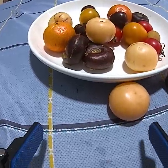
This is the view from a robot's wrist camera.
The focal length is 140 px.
Prompt: Give the depth of point (60, 82) relative to the camera.
Response: Around 18.0 cm

Prompt: I want to know how far point (17, 74) is from the camera.
Response: Around 19.4 cm

Prompt: Tell which is farther away: point (36, 45) or point (120, 143).
Response: Point (36, 45)

Prompt: Range to point (15, 101)?
Response: Around 16.2 cm

Prompt: What is the depth value of point (130, 115)?
Response: Around 12.6 cm

Prompt: Checking: how far is point (9, 33) from point (17, 74)?
Response: Around 15.6 cm

